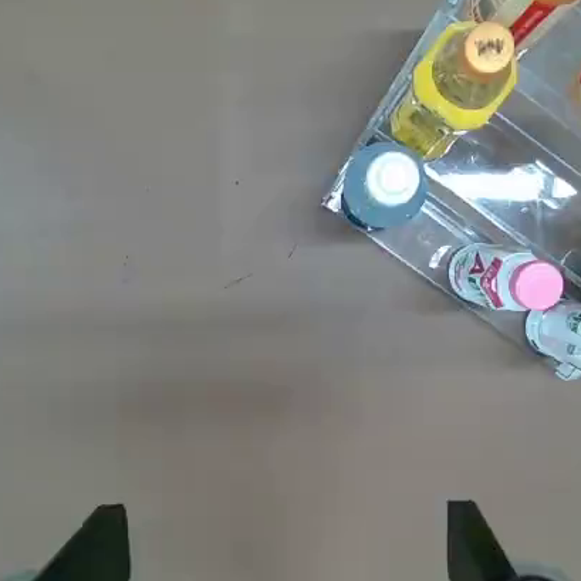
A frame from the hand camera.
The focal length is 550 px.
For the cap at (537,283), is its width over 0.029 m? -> yes
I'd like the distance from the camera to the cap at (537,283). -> I'd say 0.440 m.
